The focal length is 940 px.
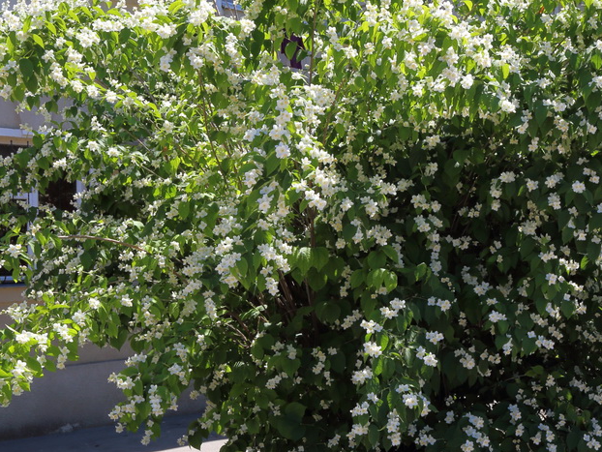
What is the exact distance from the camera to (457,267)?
412 centimetres

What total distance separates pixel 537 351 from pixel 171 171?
73.2 inches

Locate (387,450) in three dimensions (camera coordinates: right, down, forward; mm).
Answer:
(356, 920, 3860)

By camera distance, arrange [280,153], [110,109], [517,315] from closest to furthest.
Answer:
1. [280,153]
2. [517,315]
3. [110,109]

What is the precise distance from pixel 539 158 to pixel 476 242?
53 centimetres

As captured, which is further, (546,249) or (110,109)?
(110,109)

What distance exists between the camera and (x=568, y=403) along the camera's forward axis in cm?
395

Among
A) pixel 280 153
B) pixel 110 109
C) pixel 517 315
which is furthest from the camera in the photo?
pixel 110 109

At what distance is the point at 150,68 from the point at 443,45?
1507 mm

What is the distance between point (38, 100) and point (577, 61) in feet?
7.35

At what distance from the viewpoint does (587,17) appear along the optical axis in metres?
3.98

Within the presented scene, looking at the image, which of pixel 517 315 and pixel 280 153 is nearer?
pixel 280 153

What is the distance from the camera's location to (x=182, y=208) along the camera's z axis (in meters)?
3.79

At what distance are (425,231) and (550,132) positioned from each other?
639 mm

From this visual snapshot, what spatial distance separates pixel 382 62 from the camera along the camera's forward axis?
11.3 ft

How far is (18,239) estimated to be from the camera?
14.5 ft

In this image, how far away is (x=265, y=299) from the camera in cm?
426

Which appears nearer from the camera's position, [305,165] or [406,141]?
[305,165]

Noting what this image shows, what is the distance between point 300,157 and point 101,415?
651 cm

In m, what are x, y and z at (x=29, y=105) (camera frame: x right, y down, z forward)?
(-1.14, -0.51, 3.99)

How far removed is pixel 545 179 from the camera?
3.74 m

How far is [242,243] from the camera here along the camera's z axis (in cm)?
327

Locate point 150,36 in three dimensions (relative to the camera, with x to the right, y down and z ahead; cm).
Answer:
(-58, -73, 362)
